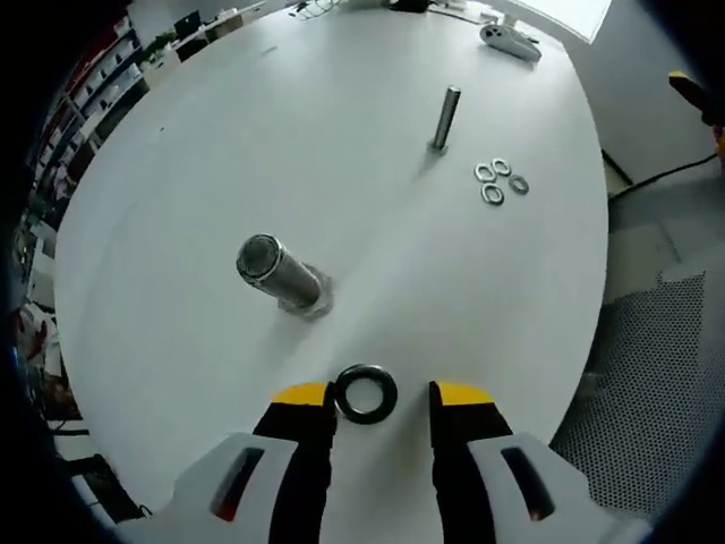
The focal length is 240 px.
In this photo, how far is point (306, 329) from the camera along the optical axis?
0.135m

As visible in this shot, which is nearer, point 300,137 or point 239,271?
point 239,271

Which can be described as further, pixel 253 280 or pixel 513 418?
pixel 513 418

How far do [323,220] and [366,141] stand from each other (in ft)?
0.265

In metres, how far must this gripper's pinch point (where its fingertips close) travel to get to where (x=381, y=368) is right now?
0.007

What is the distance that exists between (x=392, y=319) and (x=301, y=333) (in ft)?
0.178

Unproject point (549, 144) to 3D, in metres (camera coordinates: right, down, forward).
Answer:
(0.192, -0.147, 0.186)

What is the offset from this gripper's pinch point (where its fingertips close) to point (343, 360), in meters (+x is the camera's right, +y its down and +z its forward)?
(-0.017, -0.002, 0.006)

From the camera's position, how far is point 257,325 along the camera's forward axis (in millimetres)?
135

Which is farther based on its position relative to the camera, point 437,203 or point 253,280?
point 437,203

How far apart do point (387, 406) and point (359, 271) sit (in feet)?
0.268

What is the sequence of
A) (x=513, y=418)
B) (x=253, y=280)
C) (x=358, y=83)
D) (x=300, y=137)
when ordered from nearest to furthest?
(x=253, y=280) < (x=513, y=418) < (x=300, y=137) < (x=358, y=83)

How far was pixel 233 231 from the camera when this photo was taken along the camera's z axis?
15.2cm

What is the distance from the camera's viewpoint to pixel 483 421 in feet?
0.218

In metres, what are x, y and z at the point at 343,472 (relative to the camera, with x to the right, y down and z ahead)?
(-0.021, 0.120, 0.111)

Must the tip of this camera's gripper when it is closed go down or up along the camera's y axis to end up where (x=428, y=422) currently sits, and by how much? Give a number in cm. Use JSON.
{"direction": "down", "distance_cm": 3.5}

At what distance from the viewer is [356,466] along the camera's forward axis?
112 mm

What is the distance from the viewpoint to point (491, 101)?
201 millimetres

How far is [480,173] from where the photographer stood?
167mm

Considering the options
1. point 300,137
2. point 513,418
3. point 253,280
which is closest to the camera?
point 253,280

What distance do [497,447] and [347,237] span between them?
0.447 feet

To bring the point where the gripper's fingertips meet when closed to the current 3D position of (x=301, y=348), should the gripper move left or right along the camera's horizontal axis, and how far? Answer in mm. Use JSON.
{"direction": "left", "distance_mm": 42}

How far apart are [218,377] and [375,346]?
11.0cm

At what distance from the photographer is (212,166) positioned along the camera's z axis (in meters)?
0.172

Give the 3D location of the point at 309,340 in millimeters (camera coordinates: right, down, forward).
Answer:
(-40, 37, 133)

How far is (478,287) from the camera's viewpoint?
0.467 feet

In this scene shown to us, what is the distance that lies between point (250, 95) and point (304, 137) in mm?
146
